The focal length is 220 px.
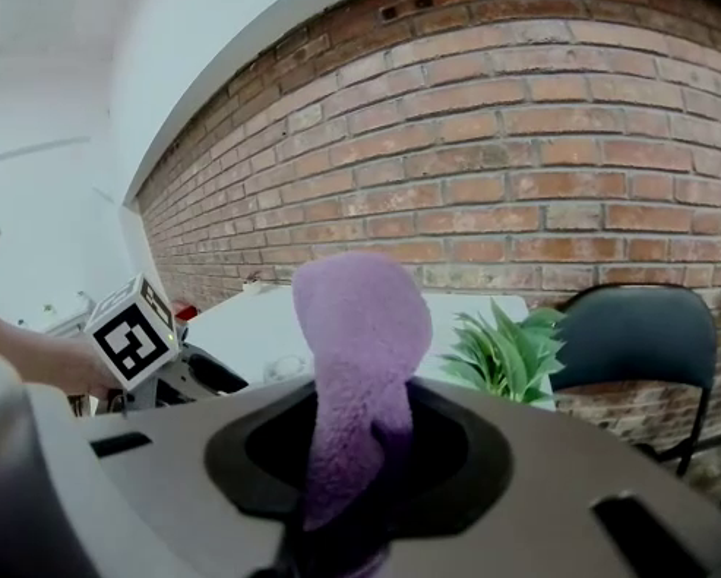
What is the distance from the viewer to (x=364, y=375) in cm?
8.6

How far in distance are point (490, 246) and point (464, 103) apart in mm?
275

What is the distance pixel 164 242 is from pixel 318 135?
146.6 cm

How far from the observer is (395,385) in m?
0.090

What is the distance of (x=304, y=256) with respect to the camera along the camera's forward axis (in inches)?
24.26

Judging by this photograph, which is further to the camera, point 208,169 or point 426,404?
point 208,169

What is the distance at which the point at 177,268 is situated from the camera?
1.213 metres

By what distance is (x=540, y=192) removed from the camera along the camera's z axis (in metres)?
0.301

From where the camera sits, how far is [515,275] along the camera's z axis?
383mm

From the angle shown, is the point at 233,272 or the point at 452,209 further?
the point at 233,272

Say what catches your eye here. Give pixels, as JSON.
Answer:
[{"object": "cloth", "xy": [359, 347]}]

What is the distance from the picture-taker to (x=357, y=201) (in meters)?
0.472

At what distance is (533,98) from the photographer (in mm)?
234

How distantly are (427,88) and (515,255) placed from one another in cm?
36.2

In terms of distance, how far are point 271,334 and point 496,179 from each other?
0.531 meters

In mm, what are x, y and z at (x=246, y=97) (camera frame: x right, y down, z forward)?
(-350, -568, 473)

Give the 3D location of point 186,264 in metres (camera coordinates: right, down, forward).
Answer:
(-1.030, -0.124, 1.100)

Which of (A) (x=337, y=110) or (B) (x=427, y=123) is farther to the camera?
(A) (x=337, y=110)
